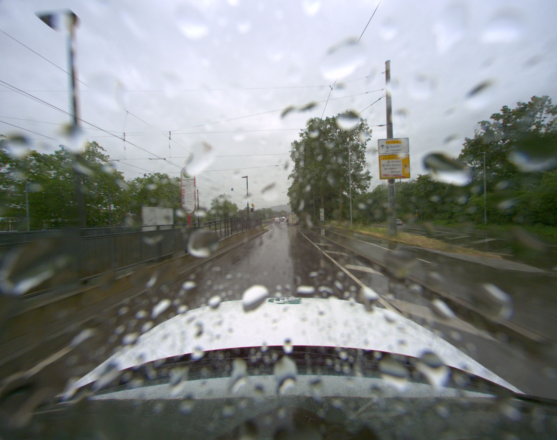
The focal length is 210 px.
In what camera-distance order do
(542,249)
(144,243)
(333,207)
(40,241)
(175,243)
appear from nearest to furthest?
(144,243)
(175,243)
(40,241)
(542,249)
(333,207)

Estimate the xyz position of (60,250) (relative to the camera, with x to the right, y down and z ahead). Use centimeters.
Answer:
(-1206, 172, 1134)

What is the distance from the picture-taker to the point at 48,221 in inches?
1082

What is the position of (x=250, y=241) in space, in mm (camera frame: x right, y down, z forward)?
(-2134, 1484, 13922)

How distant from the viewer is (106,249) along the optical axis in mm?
3901

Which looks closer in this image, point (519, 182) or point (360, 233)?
point (360, 233)

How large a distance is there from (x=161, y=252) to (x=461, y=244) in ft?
46.9

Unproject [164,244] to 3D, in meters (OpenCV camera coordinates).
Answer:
(-3.26, 0.71, 5.77)

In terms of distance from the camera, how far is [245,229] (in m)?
16.0

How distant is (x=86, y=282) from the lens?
11.9 ft

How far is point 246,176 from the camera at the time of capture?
730 inches

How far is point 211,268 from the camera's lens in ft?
20.6

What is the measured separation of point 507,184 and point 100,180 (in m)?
52.6

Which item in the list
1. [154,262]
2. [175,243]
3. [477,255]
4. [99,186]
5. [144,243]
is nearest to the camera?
[144,243]

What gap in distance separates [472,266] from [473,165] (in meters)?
46.3

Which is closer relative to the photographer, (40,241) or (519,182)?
(40,241)

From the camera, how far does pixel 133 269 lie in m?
4.55

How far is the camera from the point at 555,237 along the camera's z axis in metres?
14.8

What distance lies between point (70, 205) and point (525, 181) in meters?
56.5

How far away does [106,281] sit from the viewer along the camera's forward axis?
3.76 metres

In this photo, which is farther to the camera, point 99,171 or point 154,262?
point 99,171

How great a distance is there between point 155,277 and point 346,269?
16.8 feet

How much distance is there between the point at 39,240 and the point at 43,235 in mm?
323
